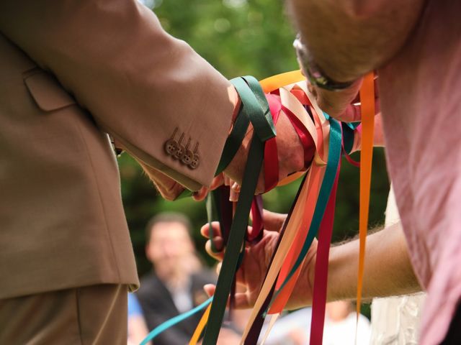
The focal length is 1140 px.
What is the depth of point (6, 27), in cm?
179.3
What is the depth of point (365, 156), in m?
1.875
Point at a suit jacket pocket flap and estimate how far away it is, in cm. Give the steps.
Location: (47, 90)
Edge pixels: (27, 74), (67, 106)
Span in the image = sqrt((67 - 27)^2 + (106 - 74)^2) = 51 px
Actual span: about 8.0 cm
Depth = focal length * actual span / span in the image = 1140 * 8.0 / 51 = 178.8 cm
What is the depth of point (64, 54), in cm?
177.6
